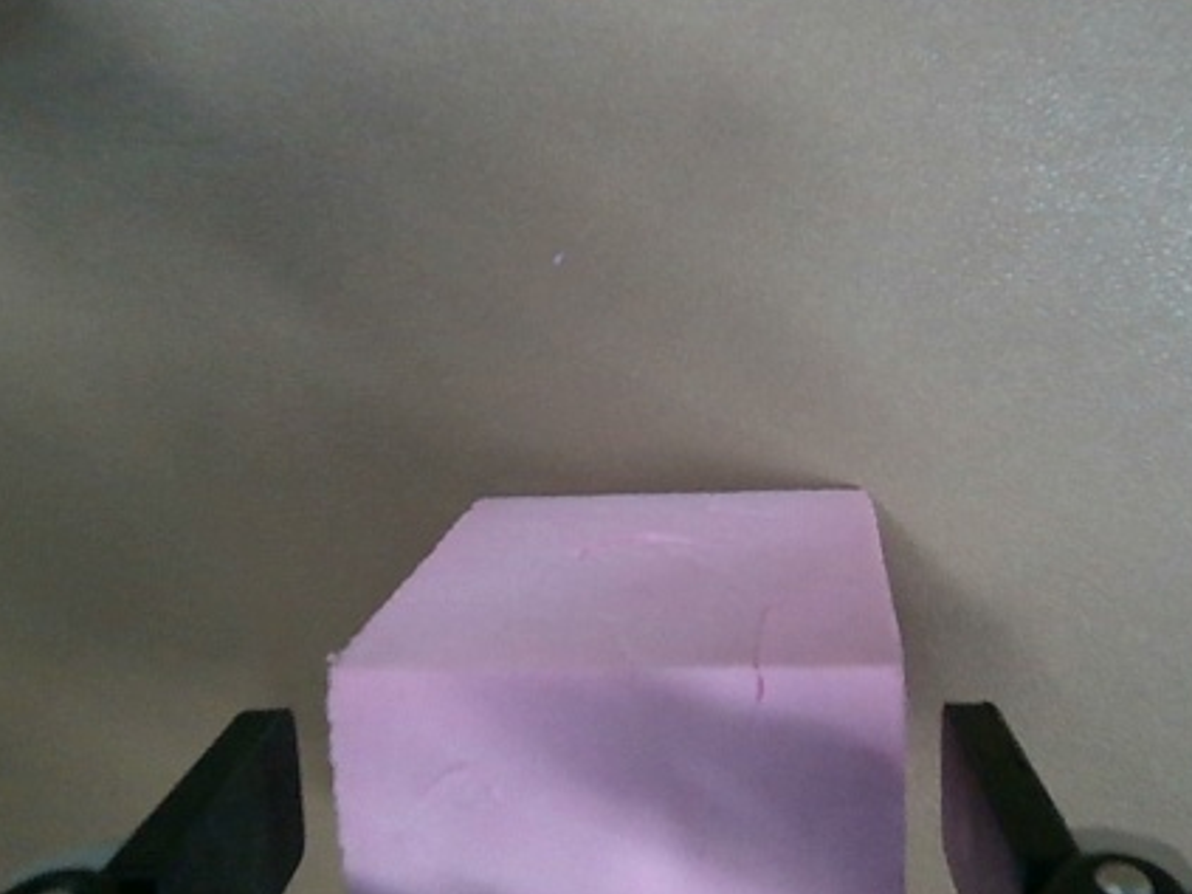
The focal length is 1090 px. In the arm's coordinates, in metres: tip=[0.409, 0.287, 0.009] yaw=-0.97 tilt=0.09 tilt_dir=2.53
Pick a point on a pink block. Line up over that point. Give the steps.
Pink block: at (618, 774)
Where the gripper would land: (622, 720)
Error right in the picture ≈ 0.007 m
Error up in the picture ≈ 0.018 m (measured in the arm's xy plane; from this camera angle, the point appears below the landing spot)
Picture right, in the arm's axes = (cos(yaw), sin(yaw)) = (cos(-0.97), sin(-0.97)) = (0.565, -0.825)
Picture up, in the arm's axes = (-sin(yaw), cos(yaw)) = (0.825, 0.565)
Move = error right * picture right + error up * picture up = 0.007 * (0.565, -0.825) + 0.018 * (0.825, 0.565) = (0.019, 0.004) m
Goal = tip + move = (0.409, 0.287) + (0.019, 0.004) = (0.428, 0.291) m
Distance to move = sqrt(0.019^2 + 0.004^2) = 0.019 m
Lined up before moving (within 0.02 m)? 0.019 < 0.02, so yes
